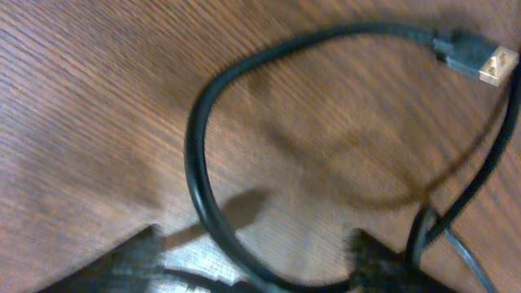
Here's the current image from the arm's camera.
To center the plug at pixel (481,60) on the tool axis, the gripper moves 0.101 metres right and 0.055 metres up.
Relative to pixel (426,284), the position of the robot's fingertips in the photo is higher.
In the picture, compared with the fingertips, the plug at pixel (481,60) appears higher.
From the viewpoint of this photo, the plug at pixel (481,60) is 0.119 metres away.
